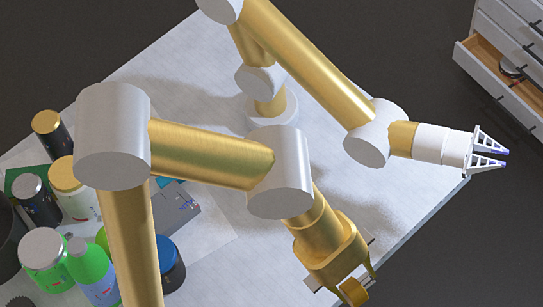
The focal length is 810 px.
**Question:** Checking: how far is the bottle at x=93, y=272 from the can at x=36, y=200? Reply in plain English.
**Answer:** Around 0.7 ft.

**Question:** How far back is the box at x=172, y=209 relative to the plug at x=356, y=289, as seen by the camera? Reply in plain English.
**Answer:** 1.6 ft.

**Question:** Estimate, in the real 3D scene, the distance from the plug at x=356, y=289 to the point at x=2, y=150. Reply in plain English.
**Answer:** My estimate is 6.7 ft.

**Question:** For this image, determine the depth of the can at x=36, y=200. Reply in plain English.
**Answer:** About 4.6 ft from the camera.

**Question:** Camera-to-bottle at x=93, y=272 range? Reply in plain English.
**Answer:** Its depth is about 4.2 ft.

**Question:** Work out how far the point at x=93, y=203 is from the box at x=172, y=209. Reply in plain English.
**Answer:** 0.5 ft

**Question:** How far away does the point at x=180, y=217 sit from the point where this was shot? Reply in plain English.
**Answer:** Depth: 4.8 ft.

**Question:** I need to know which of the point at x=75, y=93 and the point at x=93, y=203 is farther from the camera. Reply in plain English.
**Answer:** My answer is the point at x=75, y=93.

